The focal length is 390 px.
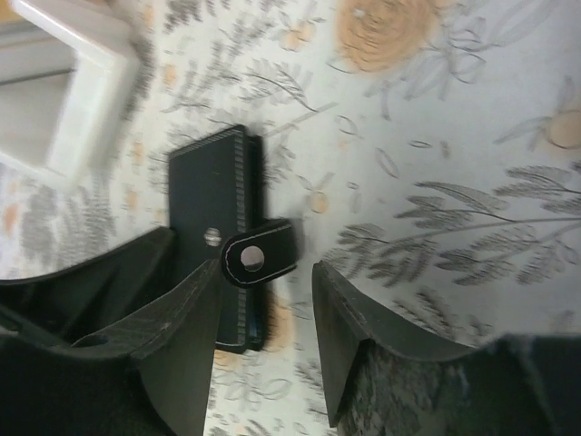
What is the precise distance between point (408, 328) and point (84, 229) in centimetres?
33.3

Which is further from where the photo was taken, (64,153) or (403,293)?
(64,153)

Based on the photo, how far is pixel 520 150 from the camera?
0.388 feet

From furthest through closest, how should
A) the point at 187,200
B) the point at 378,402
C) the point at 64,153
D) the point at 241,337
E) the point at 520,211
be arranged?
the point at 64,153 → the point at 187,200 → the point at 241,337 → the point at 520,211 → the point at 378,402

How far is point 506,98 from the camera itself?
121 mm

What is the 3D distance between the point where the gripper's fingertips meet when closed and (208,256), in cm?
5.7

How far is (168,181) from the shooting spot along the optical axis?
0.749 feet

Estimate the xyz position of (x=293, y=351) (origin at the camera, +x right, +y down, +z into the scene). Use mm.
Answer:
(1, 60, 177)

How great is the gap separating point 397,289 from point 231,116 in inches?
4.84

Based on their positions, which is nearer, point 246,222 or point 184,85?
point 246,222

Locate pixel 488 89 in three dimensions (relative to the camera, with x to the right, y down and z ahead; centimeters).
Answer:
(6.1, -4.0, 12.4)

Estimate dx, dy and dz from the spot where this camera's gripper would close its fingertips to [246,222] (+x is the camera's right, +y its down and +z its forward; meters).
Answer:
(-0.011, -0.018, 0.028)

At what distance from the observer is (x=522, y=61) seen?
0.119 meters

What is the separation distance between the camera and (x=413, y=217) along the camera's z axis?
0.140 meters

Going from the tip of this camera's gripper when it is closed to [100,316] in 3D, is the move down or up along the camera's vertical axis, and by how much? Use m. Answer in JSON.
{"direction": "down", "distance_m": 0.034}

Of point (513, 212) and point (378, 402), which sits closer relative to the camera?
point (378, 402)

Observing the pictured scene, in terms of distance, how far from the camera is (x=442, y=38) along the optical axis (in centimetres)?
13.4

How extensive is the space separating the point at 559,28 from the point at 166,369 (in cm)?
13.3

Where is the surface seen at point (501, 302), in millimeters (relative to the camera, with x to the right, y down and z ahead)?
(63, 26, 121)

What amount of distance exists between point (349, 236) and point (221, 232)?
63 mm

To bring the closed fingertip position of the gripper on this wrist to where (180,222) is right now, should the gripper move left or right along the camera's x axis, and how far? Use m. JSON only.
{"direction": "left", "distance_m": 0.053}

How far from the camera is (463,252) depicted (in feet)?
0.422

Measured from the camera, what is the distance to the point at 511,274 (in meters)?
0.120

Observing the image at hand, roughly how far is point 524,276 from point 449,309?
0.081 ft

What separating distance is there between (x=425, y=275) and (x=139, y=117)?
0.743 ft

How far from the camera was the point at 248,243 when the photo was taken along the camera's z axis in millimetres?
153

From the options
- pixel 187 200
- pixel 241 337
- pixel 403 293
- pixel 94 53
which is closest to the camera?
pixel 403 293
